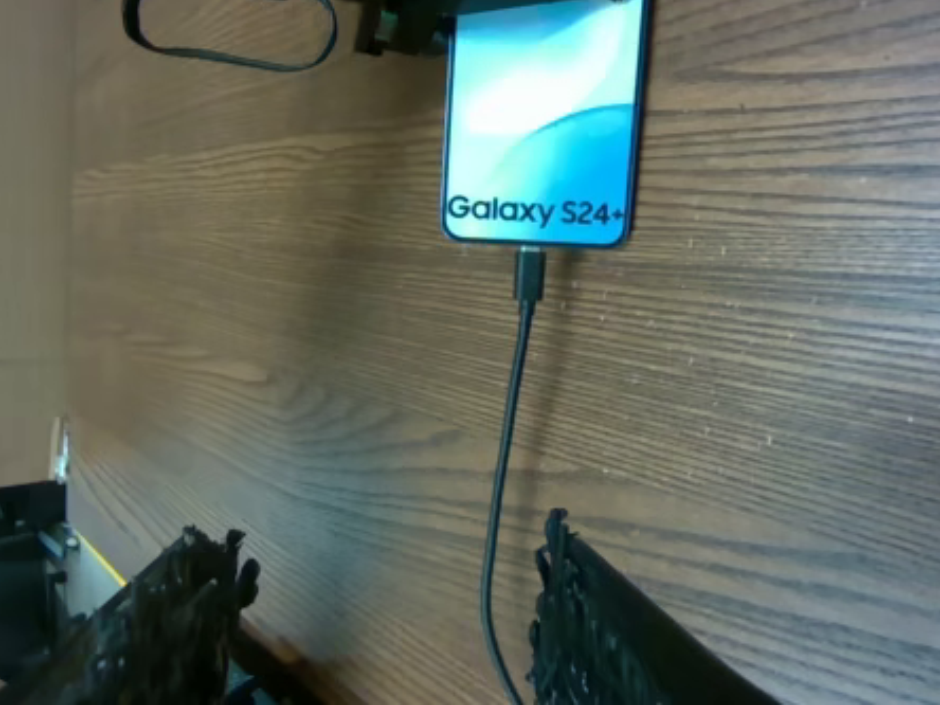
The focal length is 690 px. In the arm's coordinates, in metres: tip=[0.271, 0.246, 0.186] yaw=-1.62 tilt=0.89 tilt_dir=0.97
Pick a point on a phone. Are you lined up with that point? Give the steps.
Phone: at (545, 58)
Going straight down, the gripper lands at: (826, 422)
Gap right in the image ≈ -0.096 m
Gap up in the image ≈ 0.141 m
Image right, in the arm's axes = (cos(yaw), sin(yaw)) = (cos(-1.62), sin(-1.62)) = (-0.049, -0.999)
Image up, in the arm's axes = (-sin(yaw), cos(yaw)) = (0.999, -0.049)
Move = gap right × image right + gap up × image up = -0.096 × (-0.049, -0.999) + 0.141 × (0.999, -0.049) = (0.146, 0.089) m
Target = tip + move = (0.271, 0.246) + (0.146, 0.089) = (0.417, 0.335) m
Distance to move = √(0.146² + 0.089²) = 0.171 m
Lined up (within 0.02 m)? 0.171 ≥ 0.02, so no
